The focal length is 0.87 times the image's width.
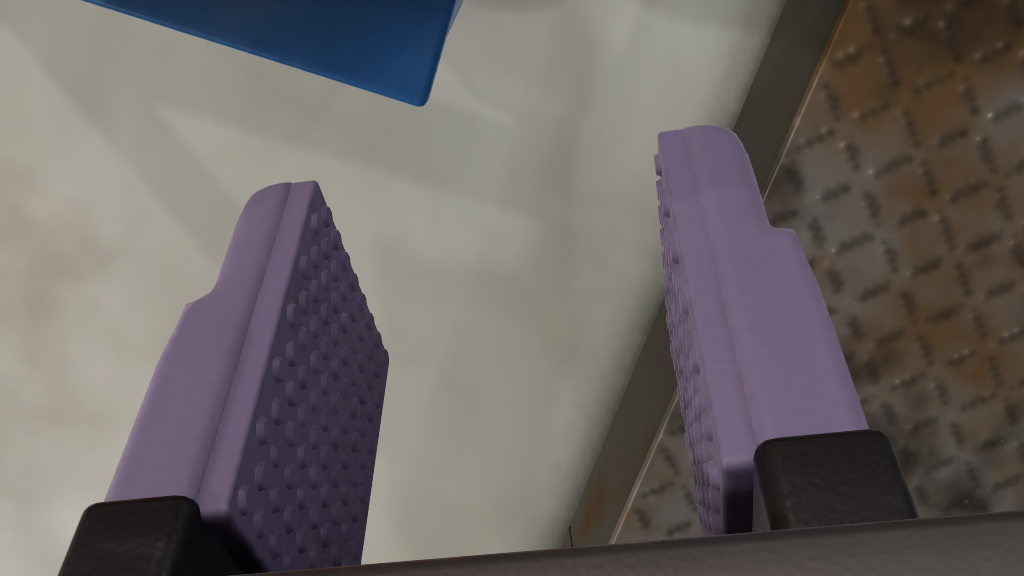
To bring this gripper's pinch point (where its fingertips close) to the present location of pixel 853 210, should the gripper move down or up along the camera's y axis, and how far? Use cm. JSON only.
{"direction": "up", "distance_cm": 5.9}

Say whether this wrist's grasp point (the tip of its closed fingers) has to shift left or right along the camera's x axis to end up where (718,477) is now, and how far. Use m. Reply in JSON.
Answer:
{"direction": "right", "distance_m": 0.020}

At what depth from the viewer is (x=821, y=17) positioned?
0.730 m

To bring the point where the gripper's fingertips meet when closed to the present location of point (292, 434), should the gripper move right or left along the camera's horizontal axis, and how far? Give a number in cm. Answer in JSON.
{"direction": "left", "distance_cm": 2.4}

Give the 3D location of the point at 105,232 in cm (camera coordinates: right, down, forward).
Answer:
(-41.7, -5.7, 91.8)

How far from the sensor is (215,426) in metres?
0.091

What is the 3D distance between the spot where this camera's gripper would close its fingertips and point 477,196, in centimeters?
78.6

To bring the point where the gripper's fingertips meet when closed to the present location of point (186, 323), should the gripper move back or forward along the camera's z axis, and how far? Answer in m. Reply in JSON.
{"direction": "back", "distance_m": 0.028}

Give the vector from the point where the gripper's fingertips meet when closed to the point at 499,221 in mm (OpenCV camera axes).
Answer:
(-12, -64, 790)

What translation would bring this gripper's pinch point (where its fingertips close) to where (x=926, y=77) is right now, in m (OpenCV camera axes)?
(0.323, -0.160, 0.566)

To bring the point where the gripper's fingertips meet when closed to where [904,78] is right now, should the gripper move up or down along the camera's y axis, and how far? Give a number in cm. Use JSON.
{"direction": "up", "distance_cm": 15.9}

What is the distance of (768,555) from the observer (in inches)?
2.51

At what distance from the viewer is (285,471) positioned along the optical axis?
98 millimetres

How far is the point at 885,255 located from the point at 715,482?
731 mm

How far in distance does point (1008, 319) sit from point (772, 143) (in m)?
0.258

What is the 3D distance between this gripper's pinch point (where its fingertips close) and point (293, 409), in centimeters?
4.2

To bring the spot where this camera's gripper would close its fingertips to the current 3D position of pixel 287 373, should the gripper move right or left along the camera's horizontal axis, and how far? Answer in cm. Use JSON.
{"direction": "left", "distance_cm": 2.5}

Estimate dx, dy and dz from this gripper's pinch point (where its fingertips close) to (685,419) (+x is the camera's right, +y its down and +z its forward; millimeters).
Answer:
(24, 22, -13)

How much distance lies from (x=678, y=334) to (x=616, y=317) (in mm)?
860

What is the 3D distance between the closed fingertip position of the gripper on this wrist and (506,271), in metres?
0.811
